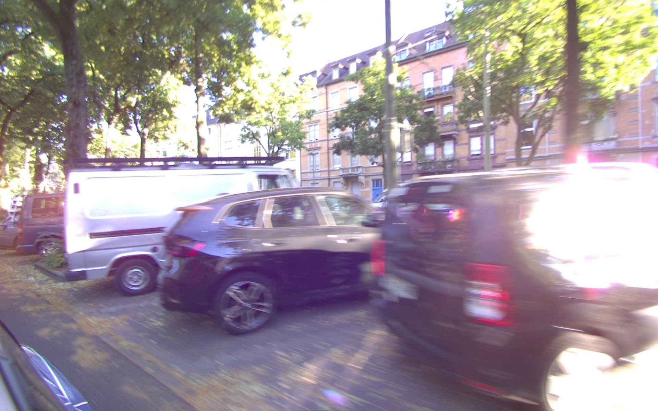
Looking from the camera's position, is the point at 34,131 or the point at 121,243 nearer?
the point at 121,243

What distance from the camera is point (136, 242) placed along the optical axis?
223 inches

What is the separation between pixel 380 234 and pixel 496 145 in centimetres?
3194

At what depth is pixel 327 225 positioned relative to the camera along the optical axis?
4.33 meters

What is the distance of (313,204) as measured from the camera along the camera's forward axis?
4325mm

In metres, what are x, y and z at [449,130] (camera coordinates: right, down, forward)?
(12.19, -6.97, 33.20)

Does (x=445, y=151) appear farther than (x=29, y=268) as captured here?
Yes

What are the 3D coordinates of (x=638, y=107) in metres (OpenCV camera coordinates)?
(22.87, -6.82, 24.82)

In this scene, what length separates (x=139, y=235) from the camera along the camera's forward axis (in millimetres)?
5658

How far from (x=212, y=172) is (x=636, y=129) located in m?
31.5

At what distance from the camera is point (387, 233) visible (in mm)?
3179

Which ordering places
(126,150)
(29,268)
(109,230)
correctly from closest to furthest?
(109,230), (29,268), (126,150)

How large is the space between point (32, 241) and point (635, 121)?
3521 centimetres

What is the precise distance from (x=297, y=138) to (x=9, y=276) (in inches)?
774

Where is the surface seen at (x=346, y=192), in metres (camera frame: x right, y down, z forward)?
(0.30, -0.15, 4.47)

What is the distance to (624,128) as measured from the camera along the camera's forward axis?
25.3 metres

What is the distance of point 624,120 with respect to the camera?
25316mm

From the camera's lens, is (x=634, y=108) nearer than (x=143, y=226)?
No

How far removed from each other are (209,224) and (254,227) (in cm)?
51

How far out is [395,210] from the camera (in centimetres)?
302

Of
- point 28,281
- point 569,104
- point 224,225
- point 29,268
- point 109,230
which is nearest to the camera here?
point 224,225

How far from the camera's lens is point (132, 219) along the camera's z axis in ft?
18.5

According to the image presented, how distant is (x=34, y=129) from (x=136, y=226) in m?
26.7
